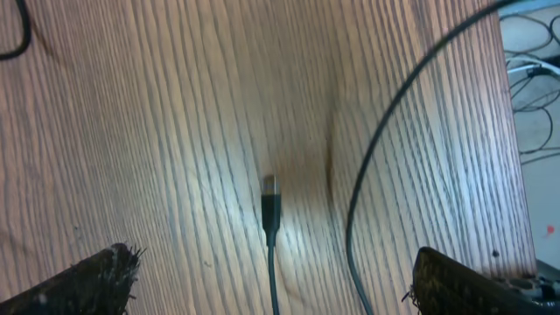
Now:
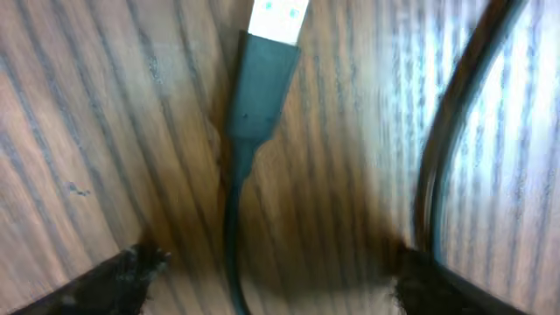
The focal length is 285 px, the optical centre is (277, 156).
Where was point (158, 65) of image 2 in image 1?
[242, 216]
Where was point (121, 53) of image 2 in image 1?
[230, 212]
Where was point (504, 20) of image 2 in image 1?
[362, 198]
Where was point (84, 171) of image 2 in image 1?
[210, 255]
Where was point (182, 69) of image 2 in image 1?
[250, 217]
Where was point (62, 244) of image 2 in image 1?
[195, 289]
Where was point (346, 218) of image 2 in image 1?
[316, 276]
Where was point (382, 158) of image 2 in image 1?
[328, 249]
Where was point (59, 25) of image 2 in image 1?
[211, 204]
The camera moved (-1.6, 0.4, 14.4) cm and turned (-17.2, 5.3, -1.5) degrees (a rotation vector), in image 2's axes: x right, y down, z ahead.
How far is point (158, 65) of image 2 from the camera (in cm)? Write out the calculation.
In image 1: (242, 216)
Lens distortion: small
Without the rotation = (242, 216) rotated by (17.2, -5.3, 1.5) degrees = (215, 128)
Shift in y = 128 - 65 = 63 px
Pixels from centre = 128 - 156 = -28 px
Depth = (focal length * move down - pixels from centre * move ahead) / shift = (285 * 0.4 - (-28) * 14.4) / 63 = (114 - (-403.2)) / 63 = 517.2 / 63 = 8.2 cm
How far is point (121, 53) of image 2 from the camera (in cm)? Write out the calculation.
In image 1: (230, 212)
Lens distortion: small
Without the rotation = (230, 212) rotated by (17.2, -5.3, 1.5) degrees = (203, 124)
Shift in x = 203 - 121 = 82 px
Pixels from centre = 203 - 277 = -74 px
Depth = (focal length * move right - pixels from centre * move ahead) / shift = (285 * (-1.6) - (-74) * 14.4) / 82 = (-456 - (-1065.6)) / 82 = 609.6 / 82 = 7.4 cm
